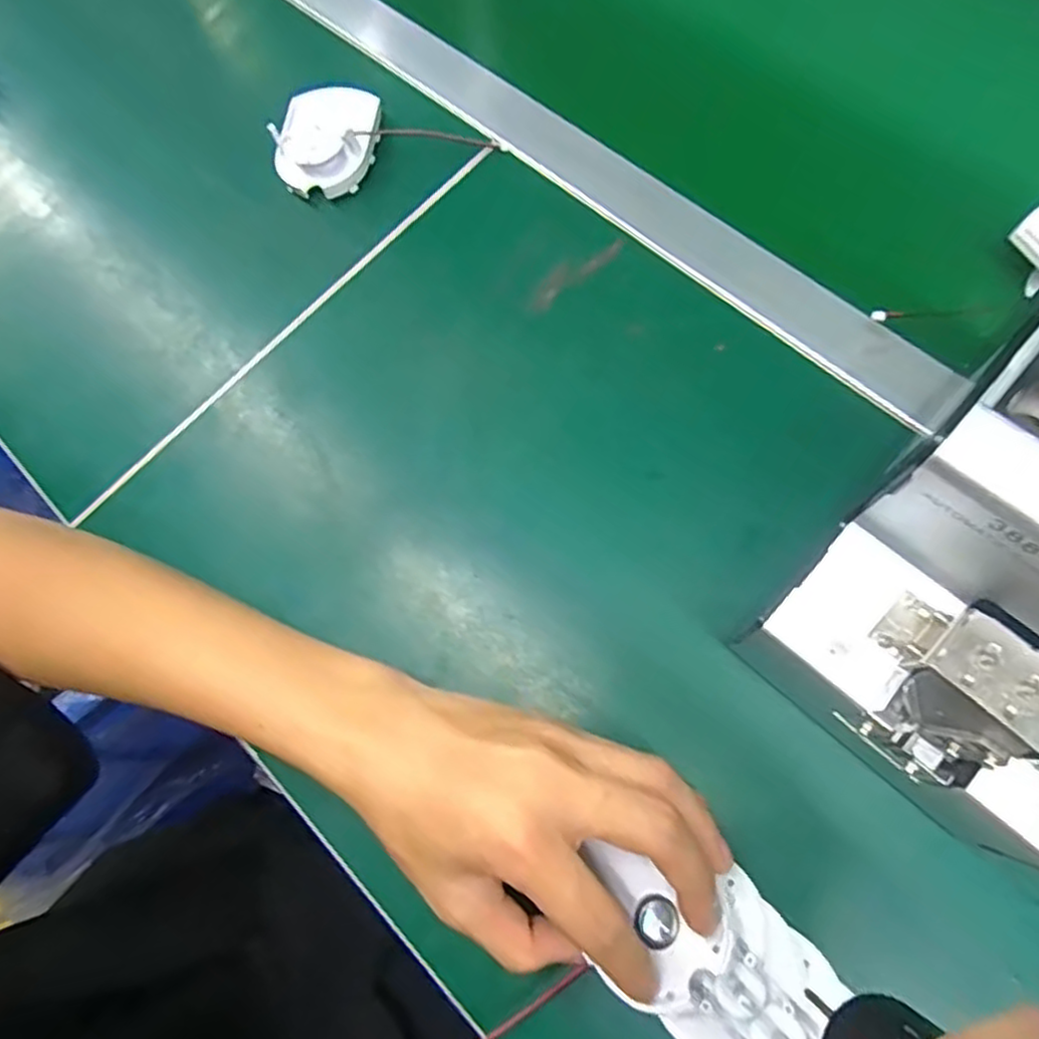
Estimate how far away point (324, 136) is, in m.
0.415
